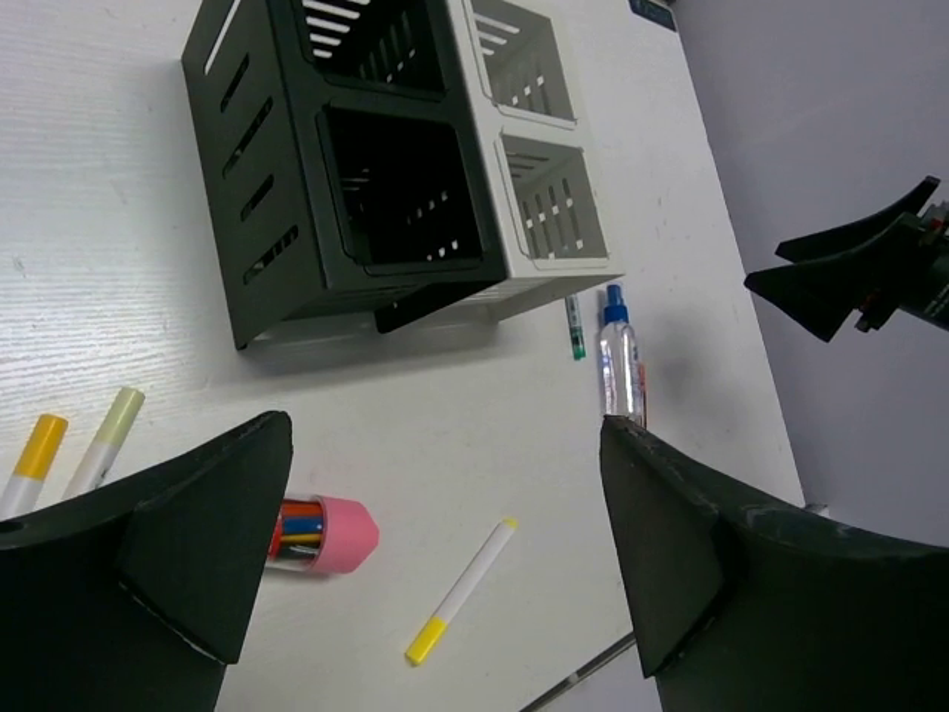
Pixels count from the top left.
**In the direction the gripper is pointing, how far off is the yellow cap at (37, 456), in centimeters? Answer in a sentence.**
The gripper's remaining advance to be level with the yellow cap at (37, 456) is 5.6 cm.

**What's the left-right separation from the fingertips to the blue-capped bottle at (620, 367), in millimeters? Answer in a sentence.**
The left-right offset of the blue-capped bottle at (620, 367) with respect to the end effector is 150 mm to the right.

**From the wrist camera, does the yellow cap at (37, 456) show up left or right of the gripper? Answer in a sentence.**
To grasp the yellow cap at (37, 456), the jaws have to slide left.

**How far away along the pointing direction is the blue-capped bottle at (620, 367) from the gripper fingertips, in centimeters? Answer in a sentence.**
The axial distance from the jaws to the blue-capped bottle at (620, 367) is 25.8 cm.

